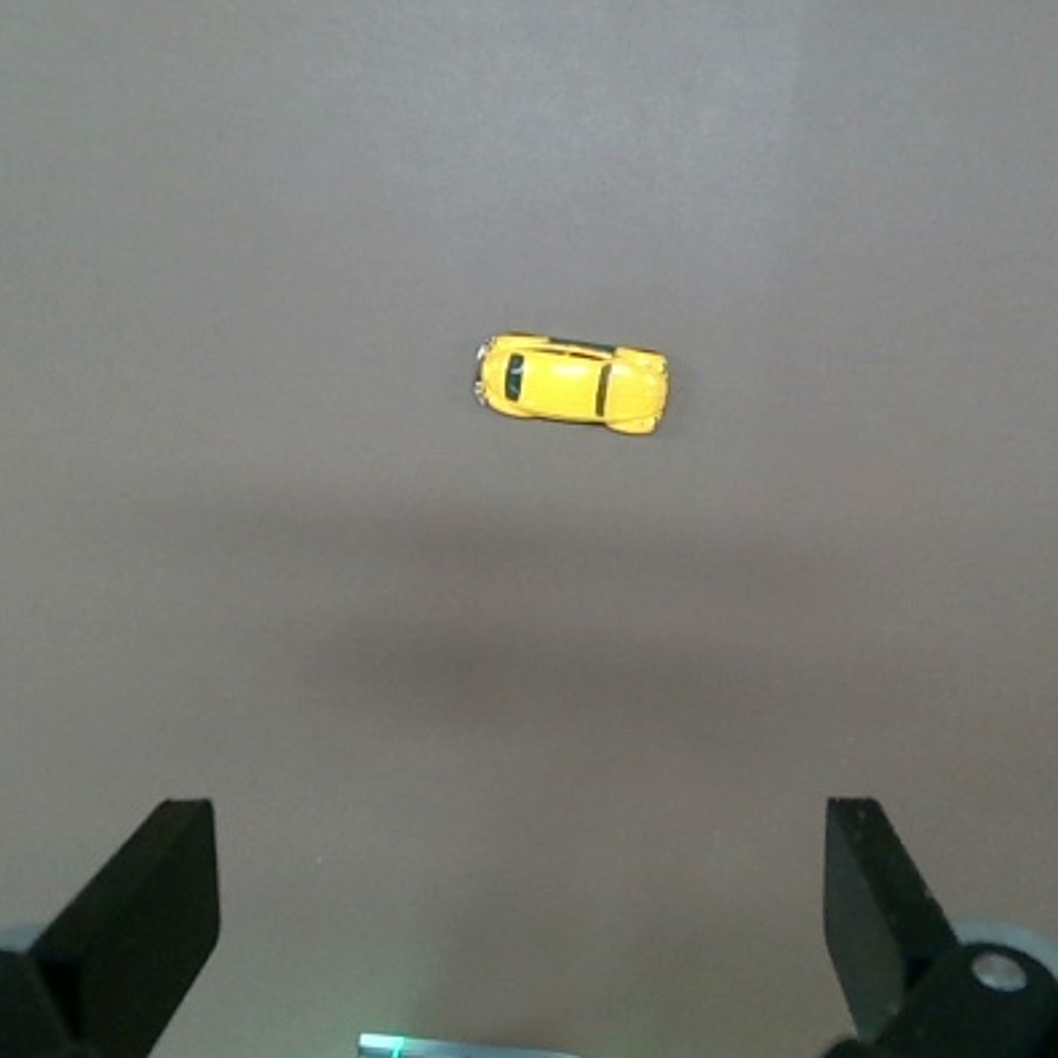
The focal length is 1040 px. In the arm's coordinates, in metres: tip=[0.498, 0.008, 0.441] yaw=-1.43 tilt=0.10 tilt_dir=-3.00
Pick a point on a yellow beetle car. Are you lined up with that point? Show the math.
Yellow beetle car: pixel (570, 386)
Spot straight below the gripper: (568, 403)
Offset right in the picture ≈ 0.001 m
Offset up in the picture ≈ 0.009 m
Picture right, in the arm's axes = (cos(yaw), sin(yaw)) = (cos(-1.43), sin(-1.43)) = (0.140, -0.990)
Picture up, in the arm's axes = (-sin(yaw), cos(yaw)) = (0.990, 0.140)
Move = offset right * picture right + offset up * picture up = 0.001 * (0.140, -0.990) + 0.009 * (0.990, 0.140) = (0.009, 0.000) m
Goal = tip + move = (0.498, 0.008) + (0.009, 0.000) = (0.507, 0.008) m
Distance to move = sqrt(0.009^2 + 0.000^2) = 0.009 m
Lined up (within 0.02 m)? 0.009 < 0.02, so yes
